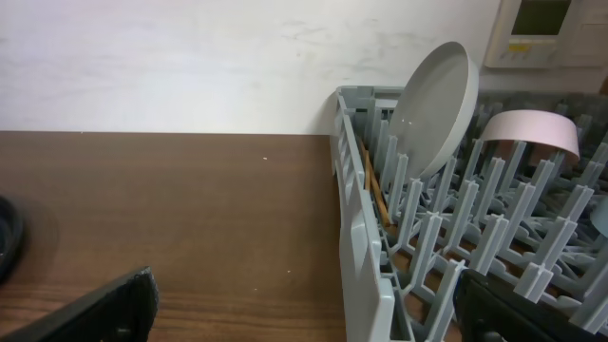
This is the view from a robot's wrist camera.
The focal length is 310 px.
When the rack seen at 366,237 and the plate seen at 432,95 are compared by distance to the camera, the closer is the rack.
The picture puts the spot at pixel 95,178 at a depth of 471 millimetres.
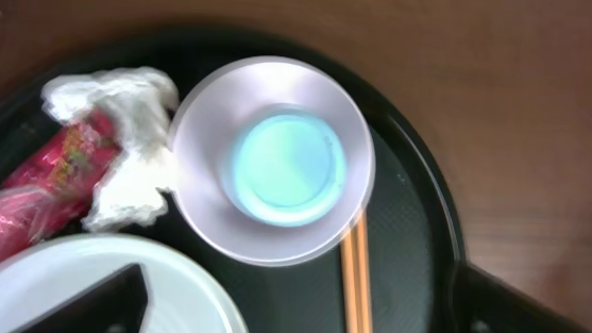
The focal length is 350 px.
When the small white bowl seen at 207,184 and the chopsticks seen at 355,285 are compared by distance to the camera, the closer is the small white bowl.
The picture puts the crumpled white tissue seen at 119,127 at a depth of 215 millimetres.
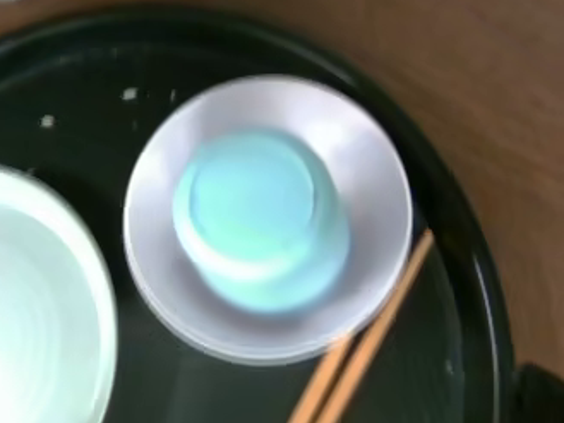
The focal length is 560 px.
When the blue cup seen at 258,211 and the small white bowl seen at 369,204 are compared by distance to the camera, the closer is the blue cup.
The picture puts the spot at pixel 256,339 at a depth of 230 millimetres.
